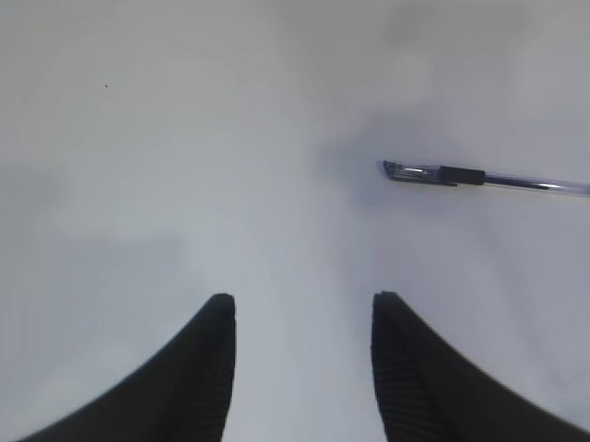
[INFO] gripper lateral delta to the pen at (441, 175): 10 centimeters right
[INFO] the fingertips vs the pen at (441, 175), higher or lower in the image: lower
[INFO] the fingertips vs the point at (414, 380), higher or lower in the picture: higher
